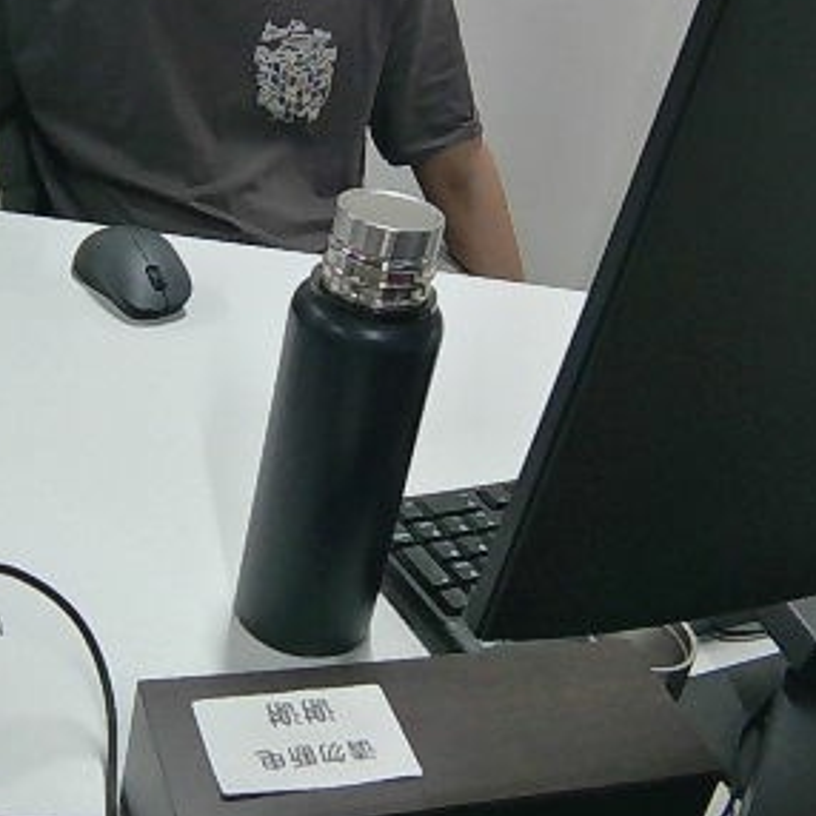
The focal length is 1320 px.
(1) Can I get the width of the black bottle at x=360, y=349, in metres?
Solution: 0.066 metres wide.
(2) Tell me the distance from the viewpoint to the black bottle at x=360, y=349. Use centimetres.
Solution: It's roughly 57.0 centimetres from the lens.
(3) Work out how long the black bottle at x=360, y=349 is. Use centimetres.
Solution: My estimate is 22.8 centimetres.
